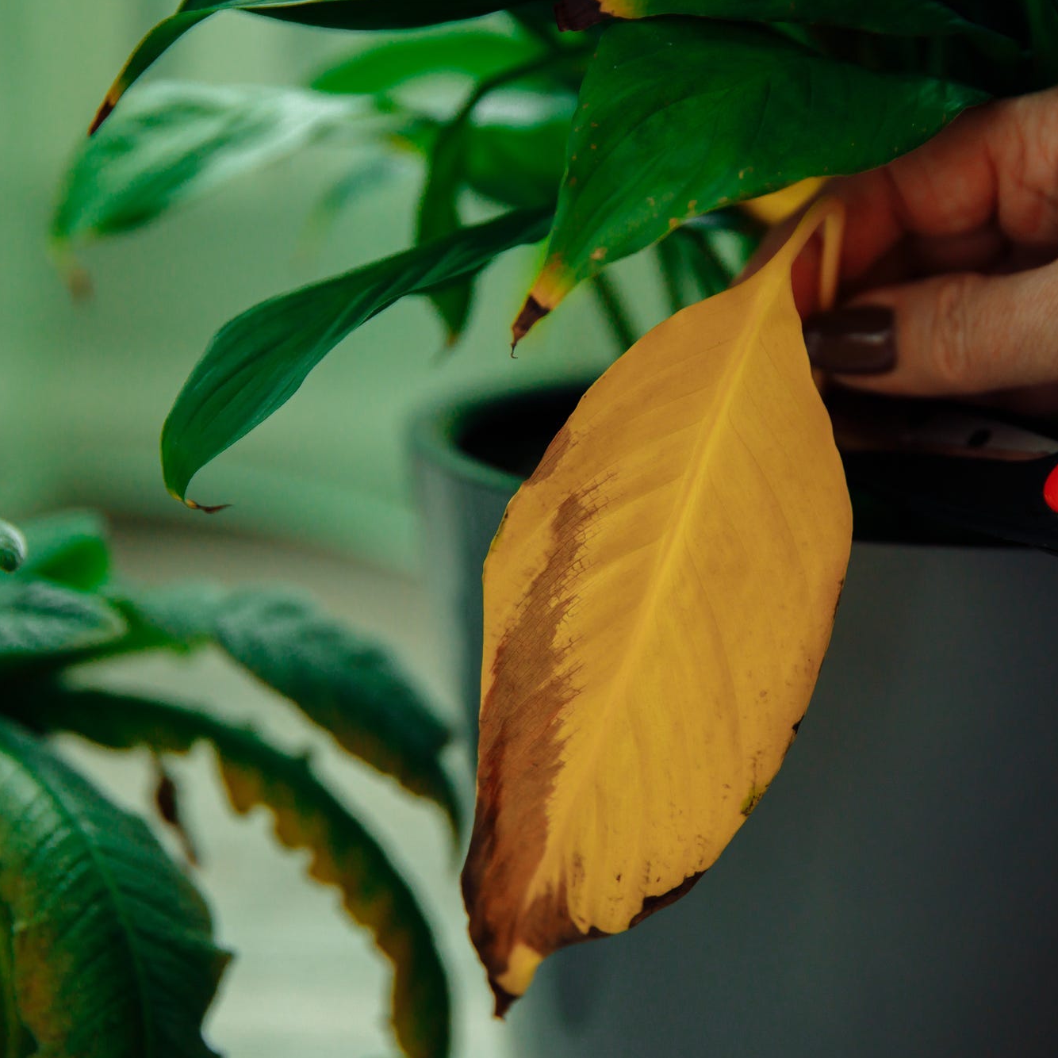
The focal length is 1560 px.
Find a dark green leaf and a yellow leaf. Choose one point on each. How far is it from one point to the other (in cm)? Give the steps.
Dark green leaf: at (714, 136), depth ≈ 30.2 cm
Yellow leaf: at (655, 624), depth ≈ 29.7 cm
Gap across the image ≈ 9.5 cm
Depth gap = 30.2 - 29.7 = 0.5 cm
Total distance = √(gap across the image² + depth gap²) = √(9.5² + 0.5²) = 9.5 cm
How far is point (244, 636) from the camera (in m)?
0.412
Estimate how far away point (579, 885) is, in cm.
28.7
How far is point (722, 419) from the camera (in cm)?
31.2
